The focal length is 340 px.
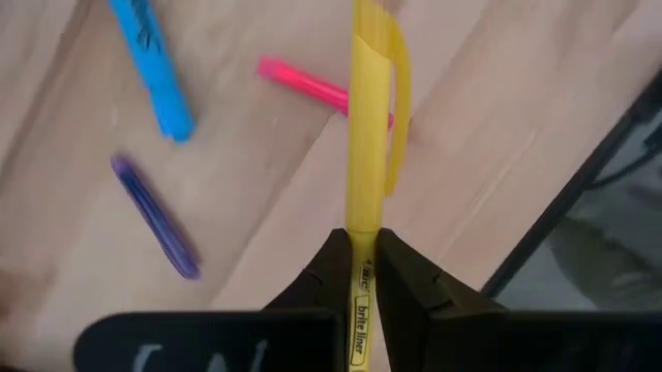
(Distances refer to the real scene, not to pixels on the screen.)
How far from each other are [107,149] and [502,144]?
25.6 centimetres

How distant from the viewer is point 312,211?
0.23m

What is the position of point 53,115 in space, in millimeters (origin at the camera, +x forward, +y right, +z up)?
(177, -149, 39)

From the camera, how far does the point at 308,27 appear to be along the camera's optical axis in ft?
0.62

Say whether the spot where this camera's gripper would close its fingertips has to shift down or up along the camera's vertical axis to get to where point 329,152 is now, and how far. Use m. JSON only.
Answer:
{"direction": "up", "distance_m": 0.042}

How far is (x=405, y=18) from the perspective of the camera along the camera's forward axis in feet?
0.65

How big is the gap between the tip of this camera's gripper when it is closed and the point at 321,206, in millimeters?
120

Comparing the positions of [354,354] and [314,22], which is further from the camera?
[314,22]

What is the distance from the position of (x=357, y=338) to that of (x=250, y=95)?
0.15m

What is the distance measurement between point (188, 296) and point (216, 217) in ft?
0.21

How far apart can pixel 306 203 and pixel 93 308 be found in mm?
157

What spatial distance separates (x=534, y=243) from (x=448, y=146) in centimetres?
13.0

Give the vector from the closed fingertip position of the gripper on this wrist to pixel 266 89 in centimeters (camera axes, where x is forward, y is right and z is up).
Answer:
(8.5, -4.9, 7.7)

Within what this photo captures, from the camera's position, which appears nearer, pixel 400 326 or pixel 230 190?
pixel 400 326

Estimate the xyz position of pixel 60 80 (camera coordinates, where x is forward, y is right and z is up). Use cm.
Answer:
(17.2, -14.1, 5.6)

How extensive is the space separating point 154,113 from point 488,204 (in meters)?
0.23

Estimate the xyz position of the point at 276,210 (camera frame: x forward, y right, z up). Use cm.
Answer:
(22.2, -3.8, -1.4)

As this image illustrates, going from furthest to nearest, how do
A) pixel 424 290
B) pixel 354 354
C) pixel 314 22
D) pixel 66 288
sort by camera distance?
pixel 66 288 > pixel 314 22 > pixel 354 354 > pixel 424 290

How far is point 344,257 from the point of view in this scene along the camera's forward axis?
0.08 m

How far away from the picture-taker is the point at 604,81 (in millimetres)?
243

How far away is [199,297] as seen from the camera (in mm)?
232

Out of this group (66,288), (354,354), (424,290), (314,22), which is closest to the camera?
(424,290)

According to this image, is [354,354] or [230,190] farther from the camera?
[230,190]

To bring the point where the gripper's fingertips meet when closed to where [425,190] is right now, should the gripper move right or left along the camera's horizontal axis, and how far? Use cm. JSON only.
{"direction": "right", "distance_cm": 5.6}

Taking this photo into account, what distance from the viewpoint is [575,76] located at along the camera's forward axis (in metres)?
0.24

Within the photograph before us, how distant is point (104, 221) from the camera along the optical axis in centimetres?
20.0

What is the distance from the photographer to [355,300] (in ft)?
0.32
